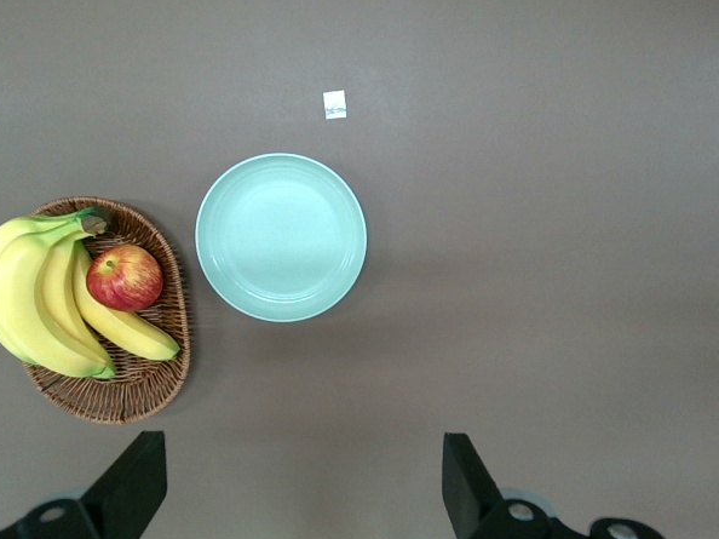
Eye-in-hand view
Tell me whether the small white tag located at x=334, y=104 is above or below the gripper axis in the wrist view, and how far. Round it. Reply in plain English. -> In the wrist camera image, the vertical offset of the small white tag located at x=334, y=104 from the gripper's pointing line is 21 centimeters up.
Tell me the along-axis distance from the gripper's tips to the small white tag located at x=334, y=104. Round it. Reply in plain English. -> In the gripper's forward direction, the gap from the tips to the small white tag located at x=334, y=104 measures 39 centimeters.
